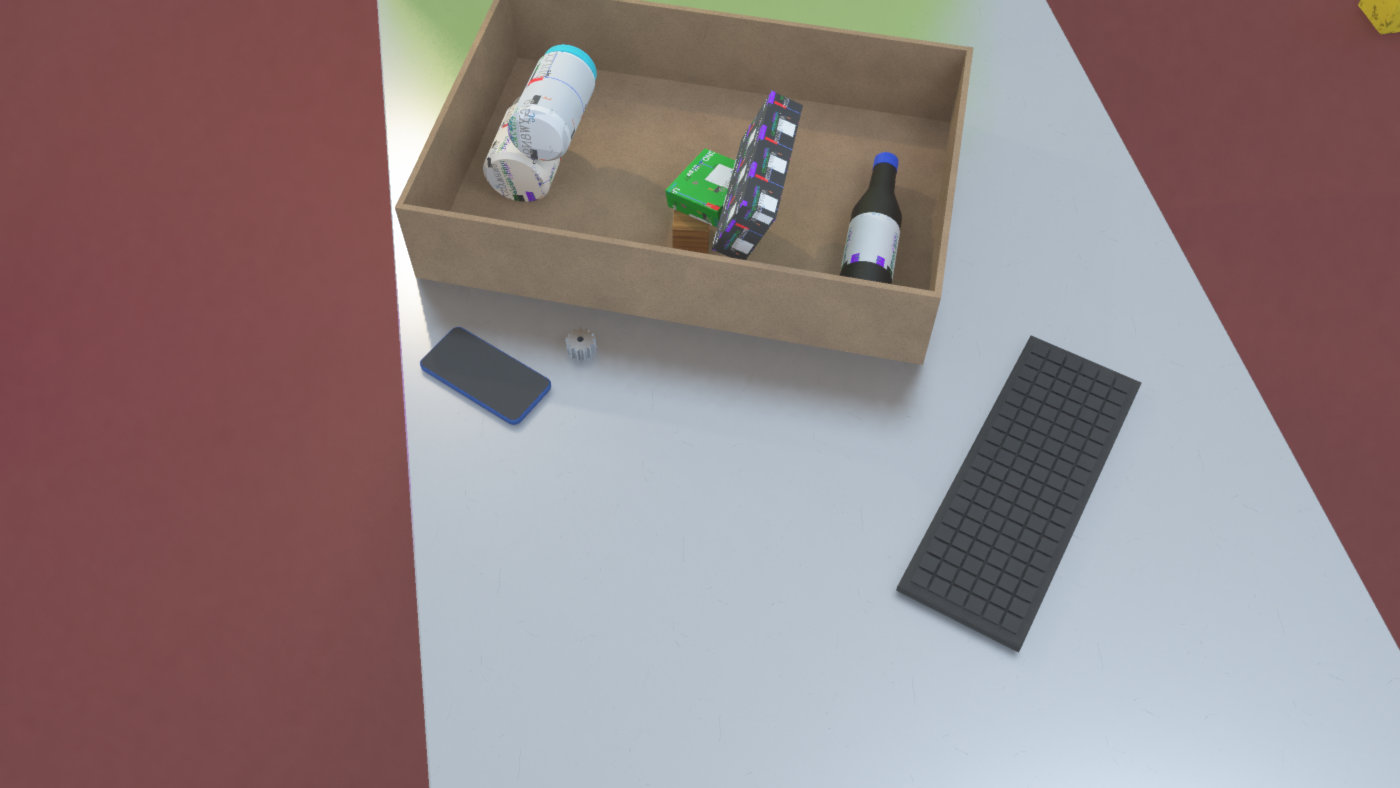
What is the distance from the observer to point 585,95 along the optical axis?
56.23 inches

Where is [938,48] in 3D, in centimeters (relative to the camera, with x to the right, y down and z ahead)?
(29.2, -42.3, 148.5)

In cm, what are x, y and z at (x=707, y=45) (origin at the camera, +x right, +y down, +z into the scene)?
(1.0, -44.7, 155.7)

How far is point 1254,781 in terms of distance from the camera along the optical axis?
110.2 centimetres

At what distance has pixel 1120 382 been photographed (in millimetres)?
1328

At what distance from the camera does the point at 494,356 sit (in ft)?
4.449

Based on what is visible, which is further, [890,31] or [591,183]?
[890,31]

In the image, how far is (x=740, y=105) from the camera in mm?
1592

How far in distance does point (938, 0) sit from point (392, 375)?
123.2 cm

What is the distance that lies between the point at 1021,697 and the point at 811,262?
0.560 meters

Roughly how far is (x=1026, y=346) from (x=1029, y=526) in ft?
0.758

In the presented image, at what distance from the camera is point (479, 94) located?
1517mm

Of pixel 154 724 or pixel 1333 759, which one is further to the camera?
pixel 154 724

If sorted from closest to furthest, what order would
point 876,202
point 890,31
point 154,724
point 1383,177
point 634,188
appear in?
point 876,202
point 634,188
point 890,31
point 154,724
point 1383,177

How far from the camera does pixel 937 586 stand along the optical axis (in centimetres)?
119.1

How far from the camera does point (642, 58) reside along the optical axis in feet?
5.240

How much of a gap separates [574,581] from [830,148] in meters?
0.670
